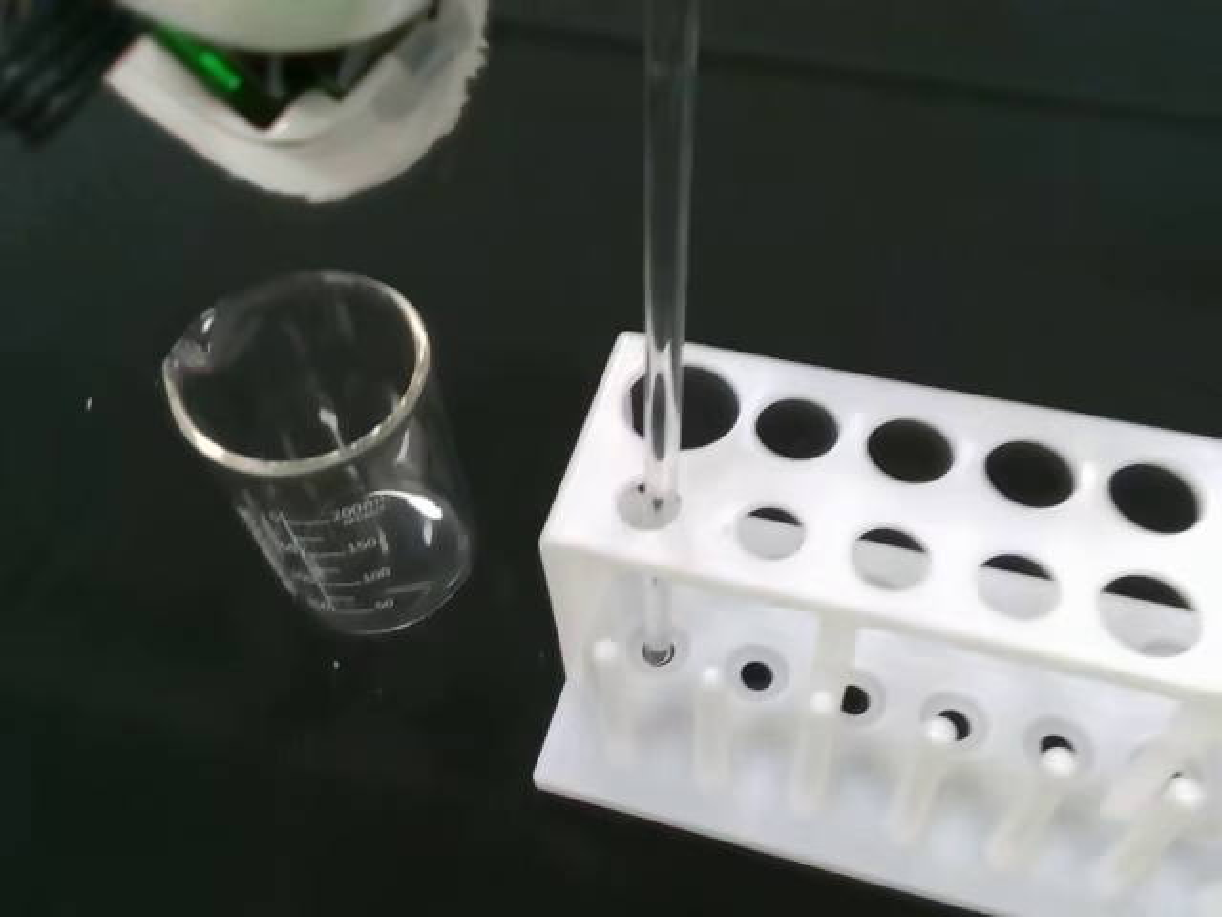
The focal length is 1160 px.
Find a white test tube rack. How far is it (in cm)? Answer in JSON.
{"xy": [900, 631], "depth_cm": 26.8}
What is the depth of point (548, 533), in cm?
28.5
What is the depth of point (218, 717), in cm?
35.3
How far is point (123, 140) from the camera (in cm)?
51.2
